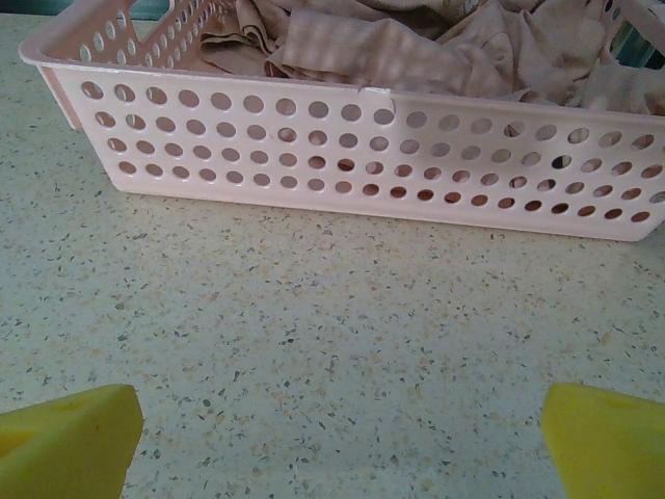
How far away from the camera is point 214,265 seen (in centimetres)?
20.8

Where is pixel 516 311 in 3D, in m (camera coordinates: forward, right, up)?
(0.201, 0.091, -0.029)

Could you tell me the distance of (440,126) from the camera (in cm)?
17.7

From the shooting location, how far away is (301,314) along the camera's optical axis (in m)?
0.193

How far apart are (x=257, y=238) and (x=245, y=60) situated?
19.5 centimetres

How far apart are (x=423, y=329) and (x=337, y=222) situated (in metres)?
0.078

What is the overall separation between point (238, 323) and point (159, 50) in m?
0.205

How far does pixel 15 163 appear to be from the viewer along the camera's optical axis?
0.249m

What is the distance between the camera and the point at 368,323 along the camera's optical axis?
0.191m

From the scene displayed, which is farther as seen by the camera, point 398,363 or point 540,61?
point 540,61

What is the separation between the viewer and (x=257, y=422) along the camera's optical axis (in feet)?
0.525

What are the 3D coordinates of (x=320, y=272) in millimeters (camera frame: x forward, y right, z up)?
(209, -7, -10)

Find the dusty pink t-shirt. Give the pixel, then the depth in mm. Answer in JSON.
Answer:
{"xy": [416, 48], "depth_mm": 271}

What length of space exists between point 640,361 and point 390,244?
130 mm

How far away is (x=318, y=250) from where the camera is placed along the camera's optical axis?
0.719 ft

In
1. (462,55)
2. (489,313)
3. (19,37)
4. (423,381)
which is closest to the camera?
(423,381)

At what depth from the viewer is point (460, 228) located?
236mm

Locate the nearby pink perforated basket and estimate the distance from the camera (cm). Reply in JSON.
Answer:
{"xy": [343, 156], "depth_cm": 19.7}

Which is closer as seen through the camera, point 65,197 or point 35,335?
point 35,335
